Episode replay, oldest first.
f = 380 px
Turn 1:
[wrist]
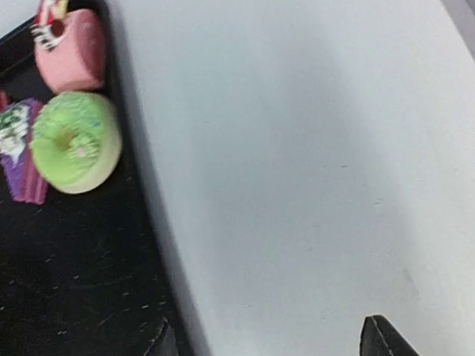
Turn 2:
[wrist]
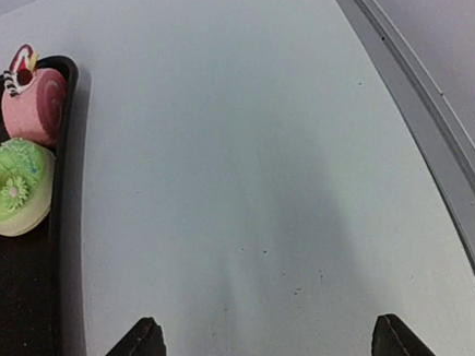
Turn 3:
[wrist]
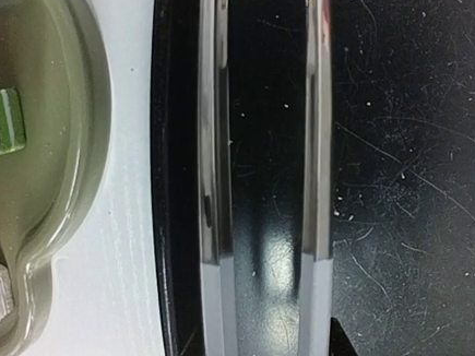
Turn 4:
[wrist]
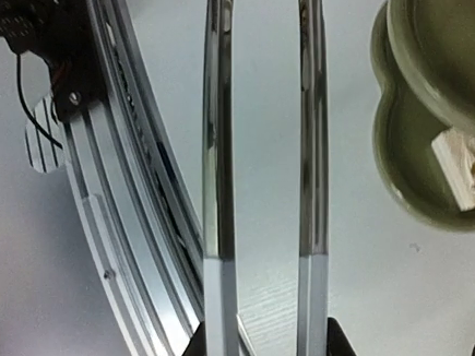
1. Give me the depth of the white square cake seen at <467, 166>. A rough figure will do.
254 mm
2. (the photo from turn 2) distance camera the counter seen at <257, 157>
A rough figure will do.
231 mm
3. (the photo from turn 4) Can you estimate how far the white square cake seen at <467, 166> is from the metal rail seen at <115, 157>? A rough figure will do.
332 mm
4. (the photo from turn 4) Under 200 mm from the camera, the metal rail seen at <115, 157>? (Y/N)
N
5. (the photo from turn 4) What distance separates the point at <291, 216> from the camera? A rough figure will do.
331 mm
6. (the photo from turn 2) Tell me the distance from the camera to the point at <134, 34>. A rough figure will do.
323 mm
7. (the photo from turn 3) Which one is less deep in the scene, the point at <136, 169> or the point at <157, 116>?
the point at <157, 116>
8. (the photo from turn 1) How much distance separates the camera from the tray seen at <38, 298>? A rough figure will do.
245 mm
